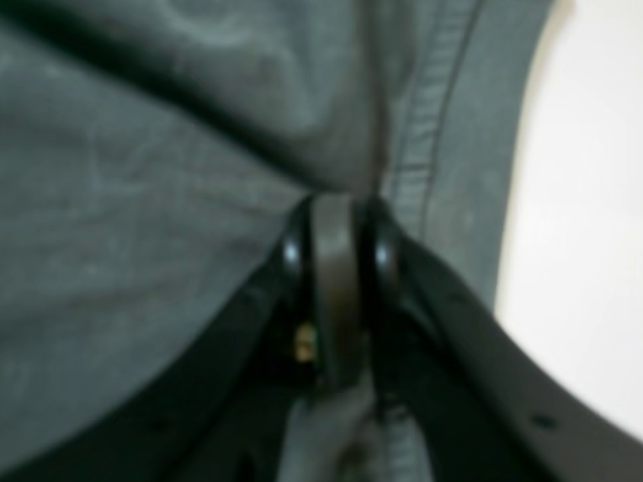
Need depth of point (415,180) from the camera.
The camera is 11.2 cm from point (415,180).
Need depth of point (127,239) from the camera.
The camera is 11.6 cm from point (127,239).
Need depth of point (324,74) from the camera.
The camera is 11.4 cm from point (324,74).
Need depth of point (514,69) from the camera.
The camera is 11.3 cm from point (514,69).
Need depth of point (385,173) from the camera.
The camera is 11.5 cm from point (385,173).
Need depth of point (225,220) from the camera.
The camera is 11.5 cm from point (225,220).
